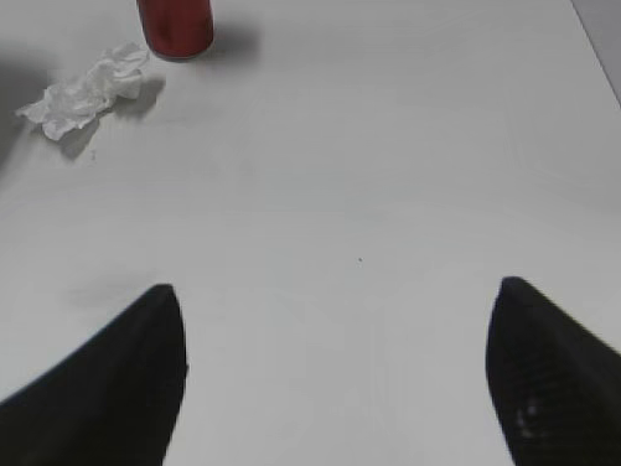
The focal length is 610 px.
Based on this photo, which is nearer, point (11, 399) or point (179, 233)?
point (11, 399)

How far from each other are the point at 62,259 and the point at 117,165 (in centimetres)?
7.7

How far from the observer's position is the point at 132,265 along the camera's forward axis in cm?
37.8

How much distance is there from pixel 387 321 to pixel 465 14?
12.21 inches

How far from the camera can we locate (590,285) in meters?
0.372

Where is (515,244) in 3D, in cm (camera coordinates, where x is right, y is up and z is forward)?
(13.3, -0.8, 38.9)

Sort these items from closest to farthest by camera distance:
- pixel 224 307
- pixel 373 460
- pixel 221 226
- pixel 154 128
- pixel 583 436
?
pixel 583 436, pixel 373 460, pixel 224 307, pixel 221 226, pixel 154 128

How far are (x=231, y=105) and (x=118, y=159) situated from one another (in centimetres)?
9.0

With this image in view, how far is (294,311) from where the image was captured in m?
0.361

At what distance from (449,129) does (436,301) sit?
0.146 m

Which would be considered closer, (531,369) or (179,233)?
(531,369)

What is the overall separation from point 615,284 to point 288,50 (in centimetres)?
30.1

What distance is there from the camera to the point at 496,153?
1.422ft

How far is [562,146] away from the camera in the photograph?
17.22 inches

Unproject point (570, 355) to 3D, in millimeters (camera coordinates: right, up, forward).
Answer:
(38, -18, 89)

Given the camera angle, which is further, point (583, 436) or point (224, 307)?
point (224, 307)

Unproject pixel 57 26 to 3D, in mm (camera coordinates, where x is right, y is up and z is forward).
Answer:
(-205, 168, 504)

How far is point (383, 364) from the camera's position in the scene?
0.343 m

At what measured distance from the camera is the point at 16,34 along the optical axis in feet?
1.636

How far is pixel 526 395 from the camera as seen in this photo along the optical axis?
0.336ft

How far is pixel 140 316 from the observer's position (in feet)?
0.343

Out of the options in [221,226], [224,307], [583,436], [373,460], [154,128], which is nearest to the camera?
[583,436]
